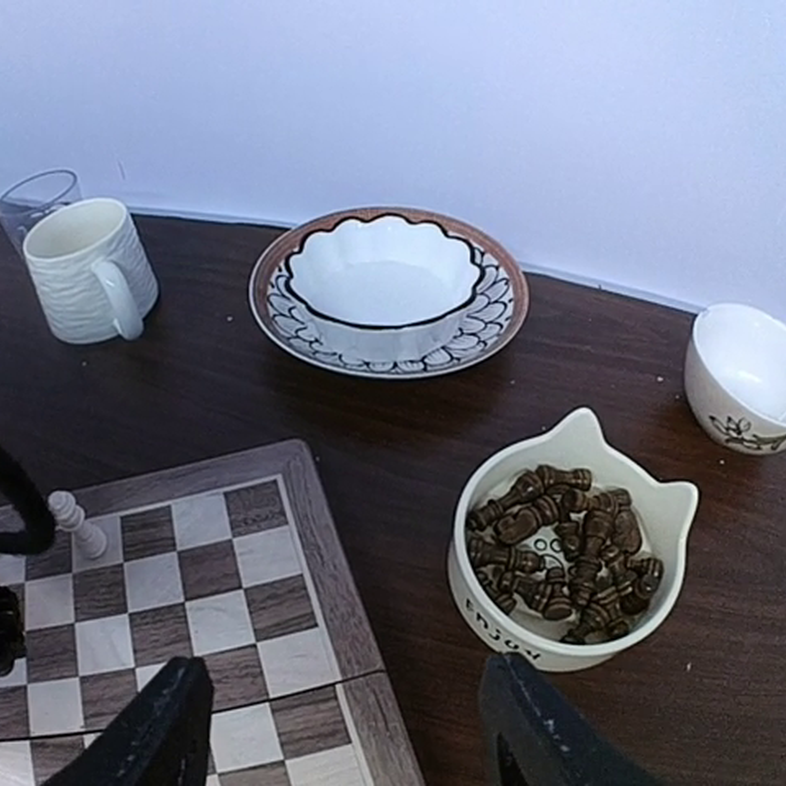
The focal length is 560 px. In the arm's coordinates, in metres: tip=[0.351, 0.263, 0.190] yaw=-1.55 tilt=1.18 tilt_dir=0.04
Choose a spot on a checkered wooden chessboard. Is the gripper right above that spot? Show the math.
Checkered wooden chessboard: pixel (221, 569)
Where the gripper would land: (367, 761)
Gap right in the picture ~ -0.070 m
Gap up in the picture ~ 0.096 m
Picture right, in the arm's axes = (cos(yaw), sin(yaw)) = (cos(-1.55), sin(-1.55)) = (0.021, -1.000)
Picture up, in the arm's axes = (-sin(yaw), cos(yaw)) = (1.000, 0.021)
Move = gap right * picture right + gap up * picture up = -0.070 * (0.021, -1.000) + 0.096 * (1.000, 0.021) = (0.095, 0.072) m
Target = tip + move = (0.351, 0.263) + (0.095, 0.072) = (0.446, 0.335) m
Length of the move = sqrt(0.095**2 + 0.072**2) = 0.119 m
Lined up (within 0.02 m)? 0.119 >= 0.02, so no
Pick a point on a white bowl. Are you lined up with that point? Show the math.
White bowl: pixel (665, 506)
Where the gripper would land: (367, 761)
Gap right in the picture ~ 0.167 m
Gap up in the picture ~ 0.109 m
Picture right, in the arm's axes = (cos(yaw), sin(yaw)) = (cos(-1.55), sin(-1.55)) = (0.021, -1.000)
Picture up, in the arm's axes = (-sin(yaw), cos(yaw)) = (1.000, 0.021)
Move = gap right * picture right + gap up * picture up = 0.167 * (0.021, -1.000) + 0.109 * (1.000, 0.021) = (0.113, -0.165) m
Target = tip + move = (0.351, 0.263) + (0.113, -0.165) = (0.464, 0.098) m
Length of the move = sqrt(0.113**2 + (-0.165)**2) = 0.200 m
Lined up (within 0.02 m)? 0.200 >= 0.02, so no
